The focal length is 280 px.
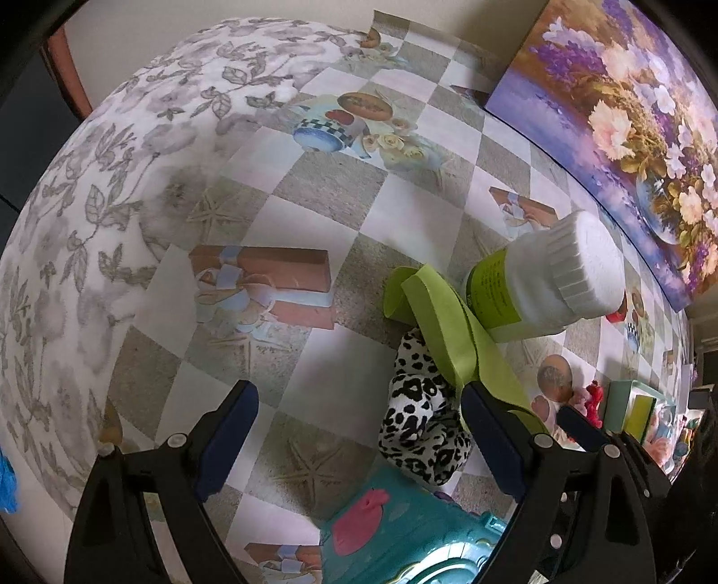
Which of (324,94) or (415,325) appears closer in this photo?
(415,325)

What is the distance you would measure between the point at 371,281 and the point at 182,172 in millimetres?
172

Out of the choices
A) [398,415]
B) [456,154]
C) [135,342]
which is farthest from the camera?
[456,154]

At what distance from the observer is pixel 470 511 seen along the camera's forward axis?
15.2 centimetres

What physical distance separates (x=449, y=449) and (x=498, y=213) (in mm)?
191

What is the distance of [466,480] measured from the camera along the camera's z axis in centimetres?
15.7

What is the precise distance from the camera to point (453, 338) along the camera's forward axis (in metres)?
0.137

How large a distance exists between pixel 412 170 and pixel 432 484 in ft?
0.701

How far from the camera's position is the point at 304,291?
16.4 centimetres

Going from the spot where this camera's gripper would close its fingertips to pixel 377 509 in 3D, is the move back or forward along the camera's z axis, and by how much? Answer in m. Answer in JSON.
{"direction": "back", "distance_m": 0.025}

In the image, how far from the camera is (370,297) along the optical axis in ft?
0.559

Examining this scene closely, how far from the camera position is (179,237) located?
0.156m

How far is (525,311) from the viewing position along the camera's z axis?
4.68 inches

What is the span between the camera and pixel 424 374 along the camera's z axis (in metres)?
0.125

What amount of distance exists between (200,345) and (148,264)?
0.239 feet

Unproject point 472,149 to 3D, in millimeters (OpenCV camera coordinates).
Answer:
(111, -154, 218)

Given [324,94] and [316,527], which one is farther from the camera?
[324,94]

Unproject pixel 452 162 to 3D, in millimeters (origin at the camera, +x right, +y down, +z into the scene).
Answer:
(83, -129, 208)

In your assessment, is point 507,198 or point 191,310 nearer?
point 191,310

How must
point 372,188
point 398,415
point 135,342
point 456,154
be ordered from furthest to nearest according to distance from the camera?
1. point 456,154
2. point 372,188
3. point 135,342
4. point 398,415

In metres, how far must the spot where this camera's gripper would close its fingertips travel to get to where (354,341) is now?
0.036

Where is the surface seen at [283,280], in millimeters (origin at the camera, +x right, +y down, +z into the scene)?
(-45, -17, 163)

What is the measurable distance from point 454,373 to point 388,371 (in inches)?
2.00

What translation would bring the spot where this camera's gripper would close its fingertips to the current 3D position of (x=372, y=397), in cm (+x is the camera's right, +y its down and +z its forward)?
(0.9, 1.8, 2.8)

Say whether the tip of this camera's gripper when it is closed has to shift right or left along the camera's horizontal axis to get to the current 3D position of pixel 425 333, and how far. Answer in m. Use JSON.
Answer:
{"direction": "right", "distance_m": 0.033}

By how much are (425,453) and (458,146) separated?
0.252 meters

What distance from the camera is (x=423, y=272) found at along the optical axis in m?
0.149
